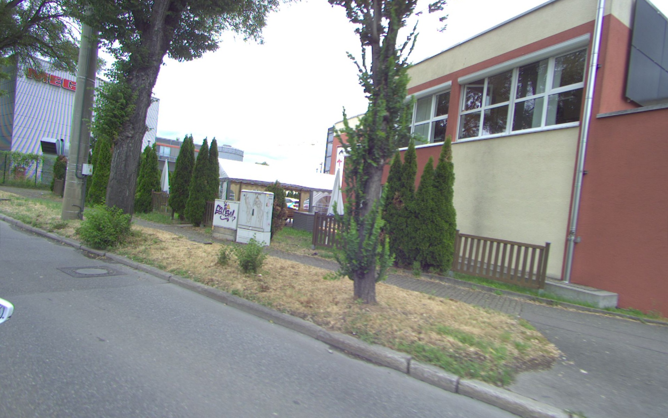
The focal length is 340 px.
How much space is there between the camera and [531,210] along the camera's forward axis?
8856 mm

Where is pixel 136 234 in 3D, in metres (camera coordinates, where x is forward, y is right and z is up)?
(8.28, -4.79, -0.37)

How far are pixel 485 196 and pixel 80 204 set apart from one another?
12.4m

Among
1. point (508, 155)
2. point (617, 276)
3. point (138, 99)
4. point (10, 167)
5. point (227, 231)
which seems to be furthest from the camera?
point (10, 167)

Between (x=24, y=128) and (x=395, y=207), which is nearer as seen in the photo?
(x=395, y=207)

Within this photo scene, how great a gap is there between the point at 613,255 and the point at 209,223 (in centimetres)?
1204

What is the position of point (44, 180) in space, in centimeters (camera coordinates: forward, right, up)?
(2943, -2494, 313)

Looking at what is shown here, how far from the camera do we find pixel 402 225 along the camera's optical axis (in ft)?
27.9

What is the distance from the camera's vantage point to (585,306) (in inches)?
263

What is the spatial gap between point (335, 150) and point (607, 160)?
691 inches

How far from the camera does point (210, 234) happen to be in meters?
12.0

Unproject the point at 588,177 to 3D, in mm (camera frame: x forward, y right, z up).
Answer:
(7744, 5718, 879)

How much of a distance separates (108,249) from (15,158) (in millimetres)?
29674

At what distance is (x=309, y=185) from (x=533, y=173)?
1019 cm

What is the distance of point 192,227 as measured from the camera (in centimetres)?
1298

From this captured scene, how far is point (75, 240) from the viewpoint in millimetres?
8376

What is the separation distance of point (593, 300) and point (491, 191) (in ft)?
12.9

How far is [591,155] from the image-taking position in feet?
25.3

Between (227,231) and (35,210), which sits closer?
(227,231)

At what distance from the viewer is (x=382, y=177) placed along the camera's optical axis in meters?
4.85

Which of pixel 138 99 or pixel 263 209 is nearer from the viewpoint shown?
pixel 138 99

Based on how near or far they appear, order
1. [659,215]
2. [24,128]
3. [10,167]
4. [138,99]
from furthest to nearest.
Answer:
[24,128], [10,167], [138,99], [659,215]

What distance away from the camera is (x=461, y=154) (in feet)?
35.8
